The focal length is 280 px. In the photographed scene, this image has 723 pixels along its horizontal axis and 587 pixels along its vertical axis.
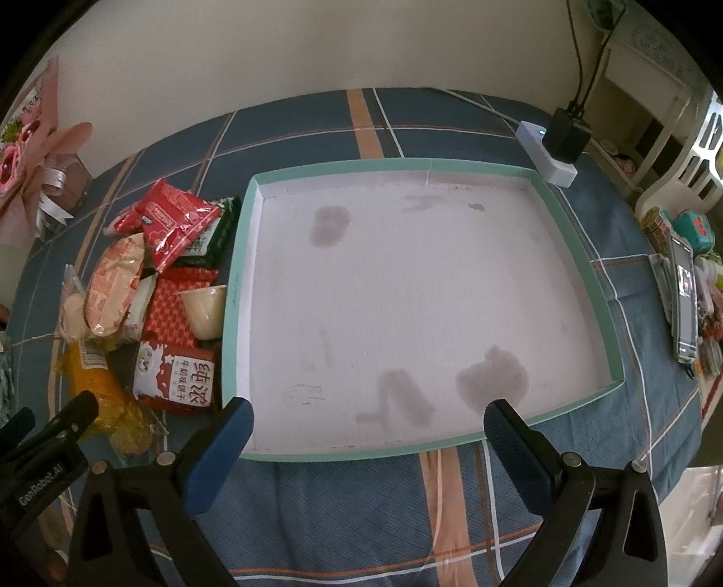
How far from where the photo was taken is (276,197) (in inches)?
9.60

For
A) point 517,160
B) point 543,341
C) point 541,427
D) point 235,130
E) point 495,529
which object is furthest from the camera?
point 235,130

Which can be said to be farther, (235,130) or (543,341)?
(235,130)

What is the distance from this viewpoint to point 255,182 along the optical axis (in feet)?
0.747

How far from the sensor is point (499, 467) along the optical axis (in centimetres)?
15.1

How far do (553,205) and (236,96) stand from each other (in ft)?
1.667

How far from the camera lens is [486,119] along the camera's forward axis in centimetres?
31.5

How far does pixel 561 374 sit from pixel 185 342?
0.292m

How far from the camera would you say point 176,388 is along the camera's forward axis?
0.145 m

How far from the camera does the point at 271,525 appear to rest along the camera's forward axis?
0.458 feet

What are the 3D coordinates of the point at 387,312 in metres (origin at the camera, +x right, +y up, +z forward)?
(0.016, 0.002, 0.195)

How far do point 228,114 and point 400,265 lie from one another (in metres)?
0.444

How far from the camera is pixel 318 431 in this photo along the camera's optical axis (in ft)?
0.542

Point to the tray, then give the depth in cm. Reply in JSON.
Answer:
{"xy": [583, 253], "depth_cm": 19.3}

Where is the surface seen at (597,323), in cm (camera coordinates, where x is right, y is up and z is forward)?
(21.1, -0.7, 18.5)

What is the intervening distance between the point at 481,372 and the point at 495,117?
409 millimetres

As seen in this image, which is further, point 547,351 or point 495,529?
point 547,351

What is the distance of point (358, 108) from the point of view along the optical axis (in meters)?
0.322
